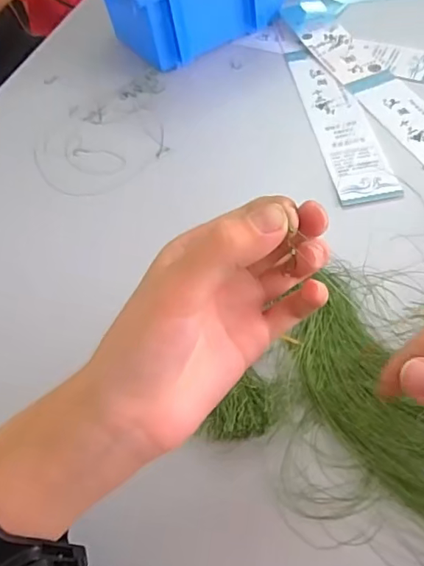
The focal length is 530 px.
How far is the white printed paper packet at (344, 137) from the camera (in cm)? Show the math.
Endpoints: (301, 51), (360, 204)
Real size: about 14.0 cm
Size in pixels = sqrt((360 - 301)^2 + (204 - 51)^2) = 164 px
Distance = focal length * real size / size in pixels = 530 * 14.0 / 164 = 45.2 cm
